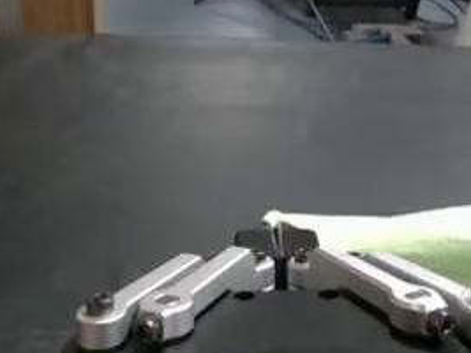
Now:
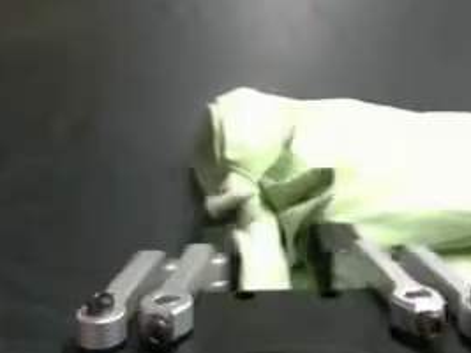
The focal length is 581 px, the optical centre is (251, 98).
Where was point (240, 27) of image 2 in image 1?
[253, 161]
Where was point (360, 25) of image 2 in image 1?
[350, 152]
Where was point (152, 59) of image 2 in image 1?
[187, 204]
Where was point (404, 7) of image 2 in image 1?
[384, 128]
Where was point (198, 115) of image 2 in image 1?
hidden
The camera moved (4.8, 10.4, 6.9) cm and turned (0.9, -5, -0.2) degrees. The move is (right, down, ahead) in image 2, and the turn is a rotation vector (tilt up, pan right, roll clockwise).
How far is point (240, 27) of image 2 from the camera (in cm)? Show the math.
Match in image 1: (253, 161)
Lens distortion: small
With the camera's turn undone = (253, 161) rotated by (-0.9, 5, 0.2) degrees = (304, 171)
Disparity in y = 171 - 27 = 144 px
Pixels from centre = 171 - 98 = 73 px
Depth = (focal length · move down - pixels from centre · move ahead) / disparity = (581 · 10.4 - 73 · 6.9) / 144 = (6042.4 - 503.7) / 144 = 5538.7 / 144 = 38.5 cm
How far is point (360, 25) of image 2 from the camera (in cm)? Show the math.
Match in image 1: (350, 152)
Lens distortion: small
With the camera's turn undone = (350, 152) rotated by (-0.9, 5, 0.2) degrees = (403, 163)
Disparity in y = 163 - 25 = 138 px
Pixels from centre = 163 - 98 = 65 px
Depth = (focal length · move down - pixels from centre · move ahead) / disparity = (581 · 10.4 - 65 · 6.9) / 138 = (6042.4 - 448.5) / 138 = 5593.9 / 138 = 40.5 cm
